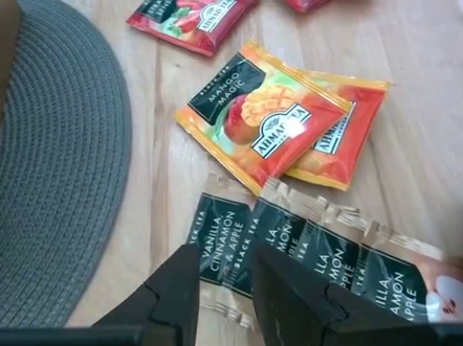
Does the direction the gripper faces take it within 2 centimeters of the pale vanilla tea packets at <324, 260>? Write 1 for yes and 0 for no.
0
